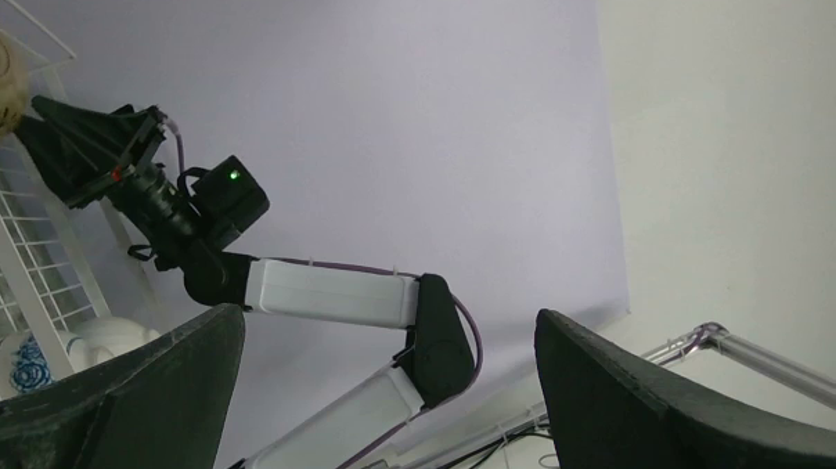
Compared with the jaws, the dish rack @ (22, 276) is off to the left.
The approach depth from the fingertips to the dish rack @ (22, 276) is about 13.5 centimetres.
